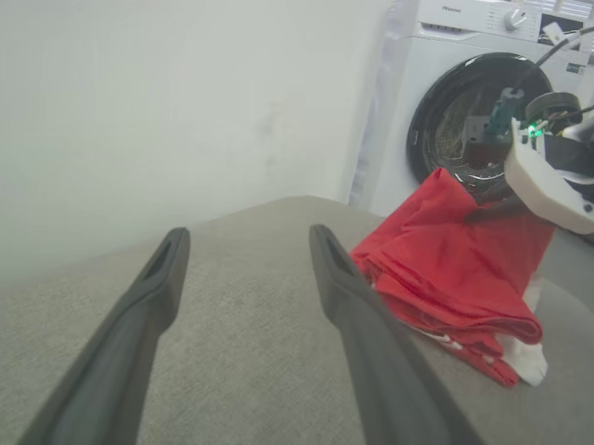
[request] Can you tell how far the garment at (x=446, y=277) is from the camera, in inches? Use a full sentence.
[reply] From the viewpoint of this photo, the garment at (x=446, y=277) is 11.8 in away.
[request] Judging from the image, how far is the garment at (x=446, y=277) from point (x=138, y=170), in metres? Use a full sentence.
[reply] The vector from the garment at (x=446, y=277) to point (x=138, y=170) has a length of 0.499 m.
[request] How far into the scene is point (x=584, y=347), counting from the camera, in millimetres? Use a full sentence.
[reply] The distance between the lens and point (x=584, y=347) is 343 mm.
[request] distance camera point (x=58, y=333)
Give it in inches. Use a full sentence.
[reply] The camera sees point (x=58, y=333) at a depth of 8.8 in.
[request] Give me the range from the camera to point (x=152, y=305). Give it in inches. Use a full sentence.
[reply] Point (x=152, y=305) sits 3.0 in from the camera.
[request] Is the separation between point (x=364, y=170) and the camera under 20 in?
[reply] nope
